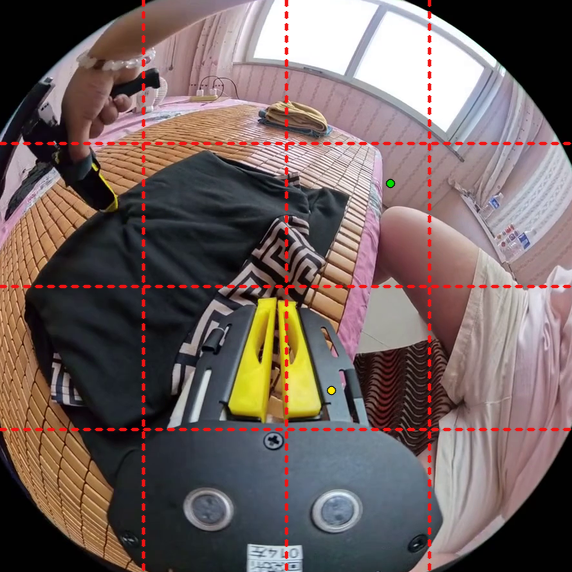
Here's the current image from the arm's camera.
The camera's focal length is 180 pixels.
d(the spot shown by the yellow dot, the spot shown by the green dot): 203.4 cm
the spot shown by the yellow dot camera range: 6.4 cm
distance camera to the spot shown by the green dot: 146.7 cm
